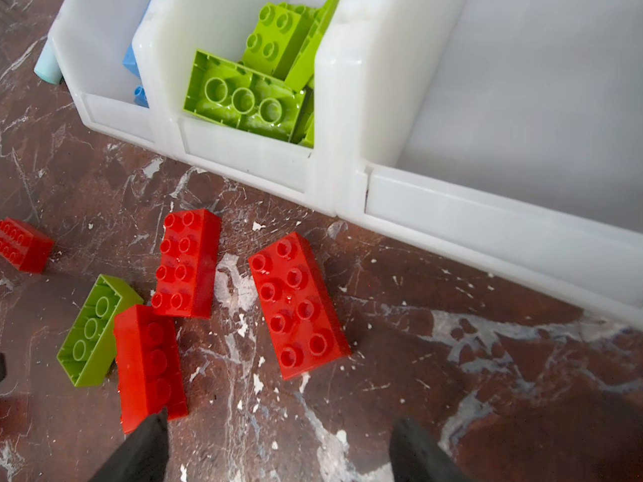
**If the red lego at column 308, row 336 were picked up and set down at the green lego at column 88, row 350, which way would it have moved across the image: left or right?**
left

**Compared to the green lego at column 88, row 350, is the lime green brick at column 234, row 96 more to the left or to the right in this photo?**
right

**Is the red lego at column 308, row 336 too wide to go between the gripper's fingers at their full opening of 50 mm?**
no

